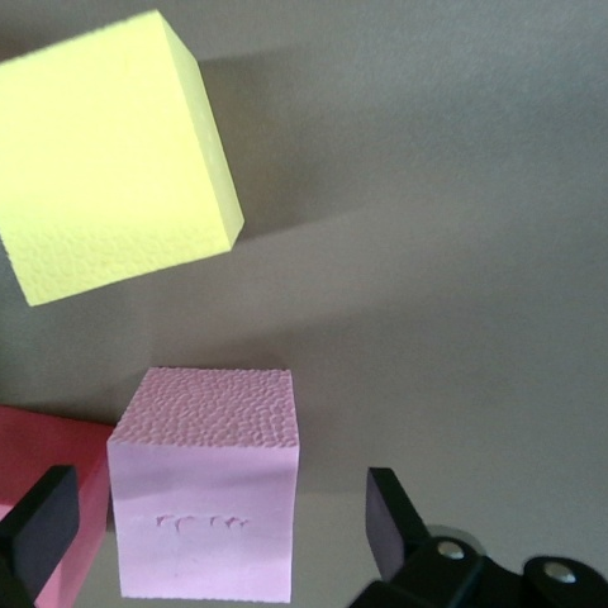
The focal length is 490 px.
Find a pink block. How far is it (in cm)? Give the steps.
Pixel: (204, 442)
Opposite edges: (112, 480), (294, 486)
Span in pixels = √((294 − 112)² + (486 − 480)²) = 182 px
True span ≈ 5.8 cm
Depth = focal length × true span ÷ span in pixels = 490 × 5.8 ÷ 182 = 15.6 cm
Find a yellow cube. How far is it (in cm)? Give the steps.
Pixel: (89, 136)
Opposite edges: (56, 45), (136, 274)
Span in pixels = √((136 − 56)² + (274 − 45)²) = 243 px
True span ≈ 5.9 cm
Depth = focal length × true span ÷ span in pixels = 490 × 5.9 ÷ 243 = 11.9 cm
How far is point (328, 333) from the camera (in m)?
0.202
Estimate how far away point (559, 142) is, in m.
0.177
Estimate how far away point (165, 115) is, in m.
0.121
